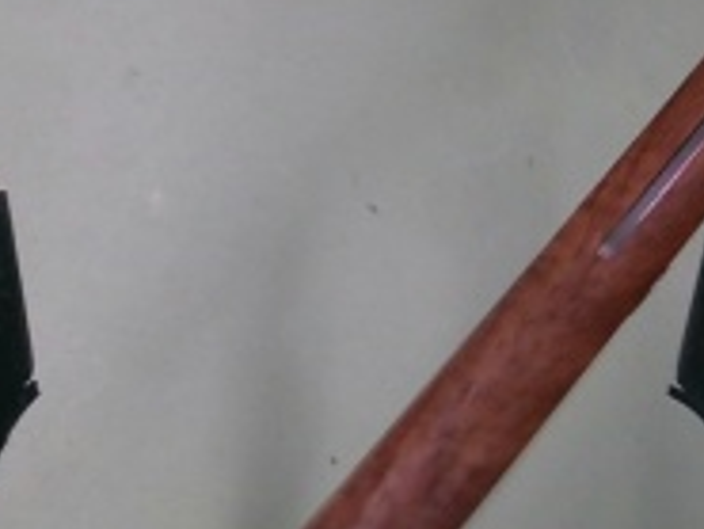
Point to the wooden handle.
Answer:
[485, 416]

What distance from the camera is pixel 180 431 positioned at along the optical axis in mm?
176

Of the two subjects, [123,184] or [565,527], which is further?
[123,184]

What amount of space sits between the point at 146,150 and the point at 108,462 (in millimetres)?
79

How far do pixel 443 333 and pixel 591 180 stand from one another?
0.06m

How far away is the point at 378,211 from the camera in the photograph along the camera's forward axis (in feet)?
0.67

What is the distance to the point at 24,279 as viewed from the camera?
7.46 inches

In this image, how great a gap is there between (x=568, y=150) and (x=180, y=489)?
12.6 centimetres

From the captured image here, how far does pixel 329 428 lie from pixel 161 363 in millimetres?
40

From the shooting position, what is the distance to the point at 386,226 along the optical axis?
0.661 feet

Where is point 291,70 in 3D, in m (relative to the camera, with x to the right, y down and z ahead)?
(-0.017, -0.051, 0.221)

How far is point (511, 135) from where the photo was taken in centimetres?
21.6

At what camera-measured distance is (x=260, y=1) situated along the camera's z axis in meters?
0.23

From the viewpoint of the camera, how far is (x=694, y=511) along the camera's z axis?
6.90 inches

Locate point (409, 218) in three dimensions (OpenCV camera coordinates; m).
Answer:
(0.013, -0.011, 0.203)

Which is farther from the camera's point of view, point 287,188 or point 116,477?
point 287,188

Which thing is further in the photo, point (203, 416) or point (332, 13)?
point (332, 13)

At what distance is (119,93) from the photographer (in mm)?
214
